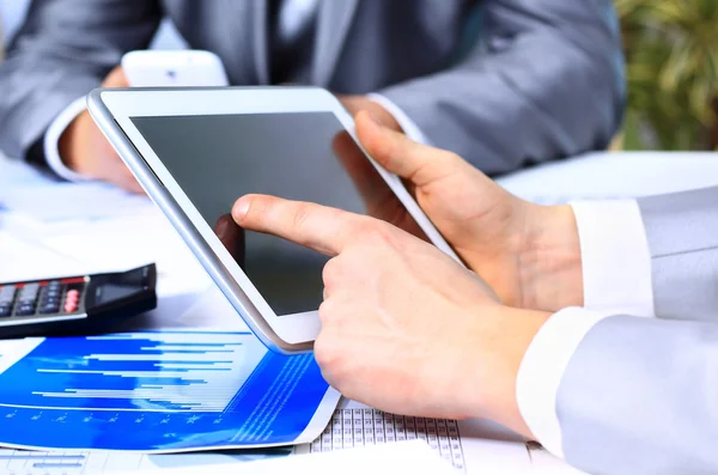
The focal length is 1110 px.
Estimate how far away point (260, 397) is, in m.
0.617
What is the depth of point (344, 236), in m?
0.632
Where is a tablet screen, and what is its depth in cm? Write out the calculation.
Pixel: (275, 172)
Opposite edges: (134, 117), (424, 237)
Size in pixels = √((424 − 134)² + (237 − 117)²) = 314 px
Actual size ≈ 19.3 cm
Depth = focal length × actual size / size in pixels = 1110 × 19.3 / 314 = 68.2 cm
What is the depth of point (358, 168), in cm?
76.2
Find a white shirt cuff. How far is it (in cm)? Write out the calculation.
Pixel: (551, 372)
Opposite edges: (534, 436), (567, 309)
Size in pixels = √((567 − 534)² + (436 − 309)²) = 131 px
Actual size ≈ 6.5 cm
Depth = focal length × actual size / size in pixels = 1110 × 6.5 / 131 = 55.1 cm
